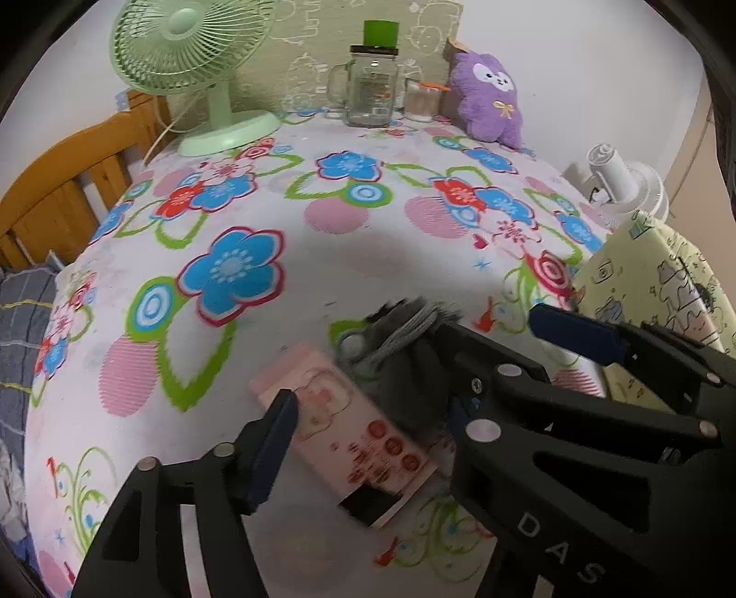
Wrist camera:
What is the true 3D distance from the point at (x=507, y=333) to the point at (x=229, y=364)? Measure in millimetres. Looks like 168 mm.
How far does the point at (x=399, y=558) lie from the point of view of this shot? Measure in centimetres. About 9.5 cm from the camera.
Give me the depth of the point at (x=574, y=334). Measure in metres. It's 0.110 m away.
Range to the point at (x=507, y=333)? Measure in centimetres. It's about 16.8 cm away.
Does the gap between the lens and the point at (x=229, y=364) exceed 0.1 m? yes
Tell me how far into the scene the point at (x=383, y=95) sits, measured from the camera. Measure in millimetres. Approximately 321 mm.
